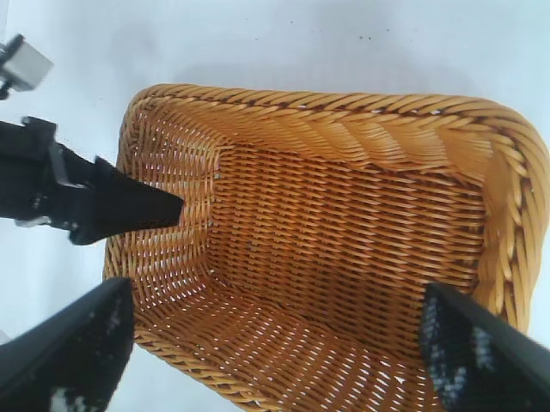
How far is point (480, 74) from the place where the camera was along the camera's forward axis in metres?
0.260

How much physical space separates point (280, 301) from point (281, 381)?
3.08 inches

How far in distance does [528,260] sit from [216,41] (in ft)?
0.976

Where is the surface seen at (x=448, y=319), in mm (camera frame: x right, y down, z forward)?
(40, 29, 104)

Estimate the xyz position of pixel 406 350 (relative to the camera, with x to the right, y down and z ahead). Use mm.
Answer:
(81, 96, 278)

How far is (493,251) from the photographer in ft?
0.669

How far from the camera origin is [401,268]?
28.1 cm

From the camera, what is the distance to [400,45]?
0.940 ft

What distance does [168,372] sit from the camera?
411 mm

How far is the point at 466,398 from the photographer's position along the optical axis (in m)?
0.097

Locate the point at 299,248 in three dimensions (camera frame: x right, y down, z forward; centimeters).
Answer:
(1.5, 3.7, 32.5)

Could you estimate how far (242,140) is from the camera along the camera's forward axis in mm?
349

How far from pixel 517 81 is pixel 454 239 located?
0.320 feet

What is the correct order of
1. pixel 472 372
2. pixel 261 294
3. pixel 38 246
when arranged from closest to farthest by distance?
1. pixel 472 372
2. pixel 261 294
3. pixel 38 246

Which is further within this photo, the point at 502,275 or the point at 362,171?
the point at 362,171

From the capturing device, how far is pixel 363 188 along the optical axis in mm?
296

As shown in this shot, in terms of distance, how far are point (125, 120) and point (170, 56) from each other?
0.108 meters

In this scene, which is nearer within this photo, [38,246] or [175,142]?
[175,142]

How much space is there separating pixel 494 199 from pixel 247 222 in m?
0.190

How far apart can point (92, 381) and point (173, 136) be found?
26.1cm

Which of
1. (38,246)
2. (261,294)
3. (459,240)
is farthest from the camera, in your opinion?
(38,246)

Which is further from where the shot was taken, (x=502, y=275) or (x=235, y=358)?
(x=235, y=358)

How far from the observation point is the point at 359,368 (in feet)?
0.907
